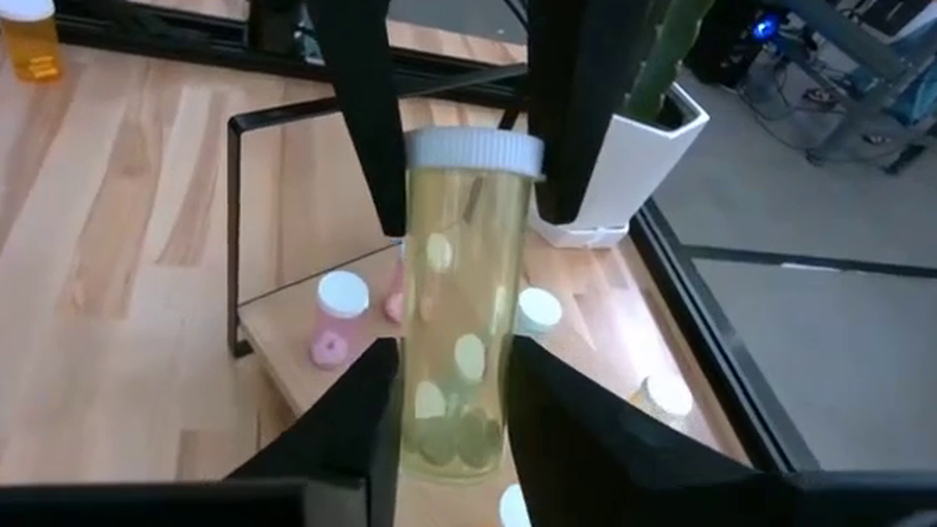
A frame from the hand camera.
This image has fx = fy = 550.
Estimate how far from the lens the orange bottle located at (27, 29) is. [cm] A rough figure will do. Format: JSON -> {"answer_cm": 45}
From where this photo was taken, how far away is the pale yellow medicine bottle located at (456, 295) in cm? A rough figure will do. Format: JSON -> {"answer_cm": 9}
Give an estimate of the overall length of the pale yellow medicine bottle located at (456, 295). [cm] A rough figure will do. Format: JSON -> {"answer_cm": 6}
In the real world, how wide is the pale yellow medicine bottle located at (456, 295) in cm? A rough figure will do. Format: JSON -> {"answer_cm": 2}
